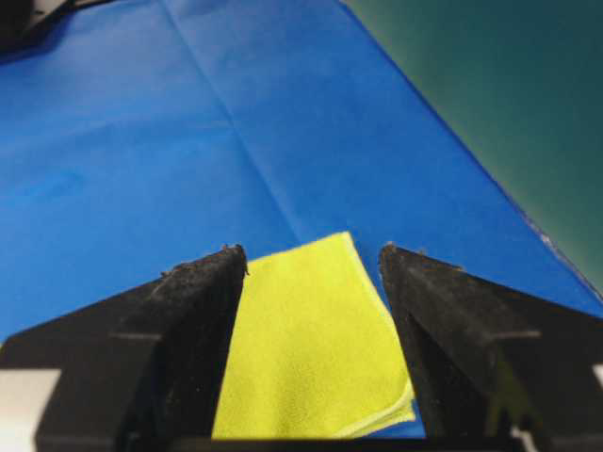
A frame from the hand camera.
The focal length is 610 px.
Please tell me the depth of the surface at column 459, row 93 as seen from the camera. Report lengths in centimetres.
49.7 centimetres

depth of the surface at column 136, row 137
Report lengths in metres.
0.509 metres

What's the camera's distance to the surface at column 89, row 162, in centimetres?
49.5 centimetres

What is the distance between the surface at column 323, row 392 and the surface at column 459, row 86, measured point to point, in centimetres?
27.8 centimetres

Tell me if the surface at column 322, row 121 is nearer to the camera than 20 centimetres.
no

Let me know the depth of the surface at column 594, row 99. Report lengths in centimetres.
38.7 centimetres

